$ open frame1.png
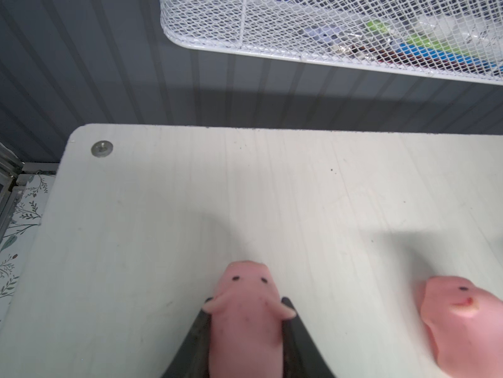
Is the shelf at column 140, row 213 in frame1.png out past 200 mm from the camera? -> no
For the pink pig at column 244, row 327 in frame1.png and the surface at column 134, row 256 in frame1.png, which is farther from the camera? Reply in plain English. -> The surface at column 134, row 256 in frame1.png sits farther back.
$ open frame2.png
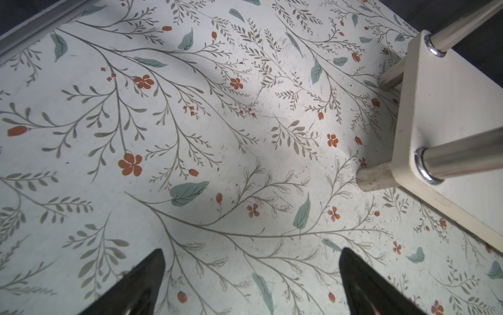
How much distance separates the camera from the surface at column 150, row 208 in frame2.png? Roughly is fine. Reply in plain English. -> 141 mm, roughly.
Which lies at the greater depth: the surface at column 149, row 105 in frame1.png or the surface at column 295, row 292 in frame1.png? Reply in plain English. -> Probably the surface at column 149, row 105 in frame1.png.
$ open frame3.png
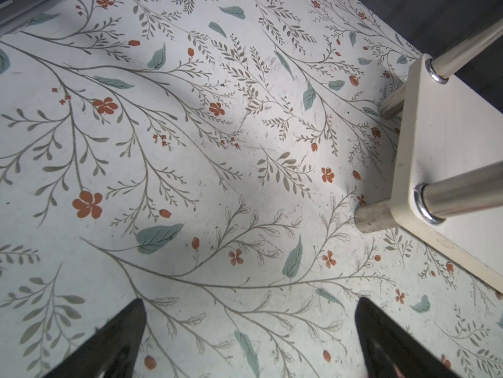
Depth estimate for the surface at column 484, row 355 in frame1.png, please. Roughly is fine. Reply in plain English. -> Roughly 90 mm.
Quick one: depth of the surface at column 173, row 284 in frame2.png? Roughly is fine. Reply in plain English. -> 131 mm, roughly.
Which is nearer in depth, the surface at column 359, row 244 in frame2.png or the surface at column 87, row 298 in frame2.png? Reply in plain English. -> That would be the surface at column 87, row 298 in frame2.png.
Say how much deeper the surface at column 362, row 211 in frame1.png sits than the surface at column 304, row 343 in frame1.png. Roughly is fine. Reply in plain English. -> Depth difference is 69 mm.
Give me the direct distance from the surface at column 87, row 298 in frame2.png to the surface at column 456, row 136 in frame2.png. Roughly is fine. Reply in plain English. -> Around 327 mm, point to point.
